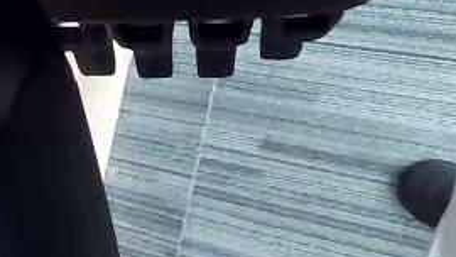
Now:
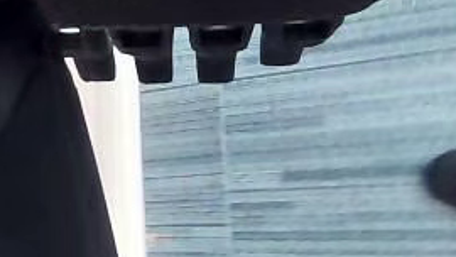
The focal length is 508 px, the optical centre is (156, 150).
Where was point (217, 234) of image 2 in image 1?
[179, 183]
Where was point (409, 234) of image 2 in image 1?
[362, 229]
